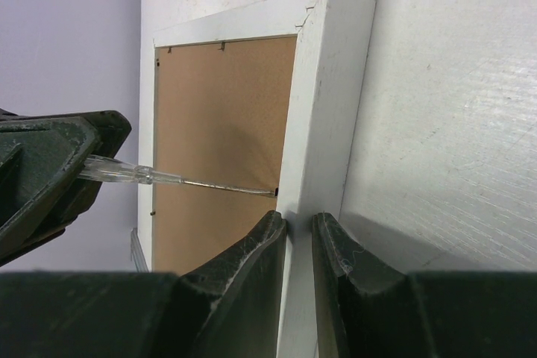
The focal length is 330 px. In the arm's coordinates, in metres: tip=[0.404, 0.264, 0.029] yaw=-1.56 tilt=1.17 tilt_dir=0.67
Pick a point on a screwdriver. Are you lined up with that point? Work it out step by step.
Screwdriver: at (104, 169)
Going straight down, the gripper lands at: (298, 218)
Error right in the picture ≈ -0.067 m
Error up in the picture ≈ 0.022 m
Picture right, in the arm's axes = (cos(yaw), sin(yaw)) = (cos(-1.56), sin(-1.56)) = (0.011, -1.000)
Picture up, in the arm's axes = (-sin(yaw), cos(yaw)) = (1.000, 0.011)
Move = error right × picture right + error up × picture up = -0.067 × (0.011, -1.000) + 0.022 × (1.000, 0.011) = (0.021, 0.067) m
Target = tip + move = (0.404, 0.264) + (0.021, 0.067) = (0.425, 0.331) m
Distance to move = √(0.021² + 0.067²) = 0.070 m
Lined up (within 0.02 m)? 0.070 ≥ 0.02, so no
